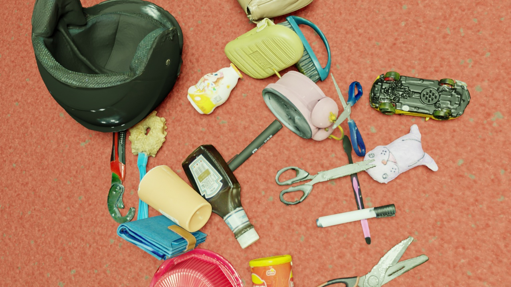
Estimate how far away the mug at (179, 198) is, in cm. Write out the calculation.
Edge pixels: (144, 175), (207, 221)
Actual size across the line of sight ≈ 14.0 cm
Apparent size = √((207 - 144)² + (221 - 175)²) = 78 px
Focal length ≈ 370 px
Depth = focal length · actual size / apparent size = 370 · 14.0 / 78 = 66.4 cm
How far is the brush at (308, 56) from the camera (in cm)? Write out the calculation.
Edge pixels: (295, 15), (322, 80)
Actual size across the line of sight ≈ 13.0 cm
Apparent size = √((322 - 295)² + (80 - 15)²) = 70 px
Depth = focal length · actual size / apparent size = 370 · 13.0 / 70 = 68.7 cm
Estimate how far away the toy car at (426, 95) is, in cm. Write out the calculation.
Edge pixels: (370, 89), (469, 102)
Actual size across the line of sight ≈ 16.8 cm
Apparent size = √((469 - 370)² + (102 - 89)²) = 100 px
Depth = focal length · actual size / apparent size = 370 · 16.8 / 100 = 62.2 cm
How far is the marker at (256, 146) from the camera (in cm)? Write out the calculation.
Edge pixels: (229, 167), (280, 122)
Actual size across the line of sight ≈ 12.7 cm
Apparent size = √((280 - 229)² + (167 - 122)²) = 68 px
Depth = focal length · actual size / apparent size = 370 · 12.7 / 68 = 69.1 cm
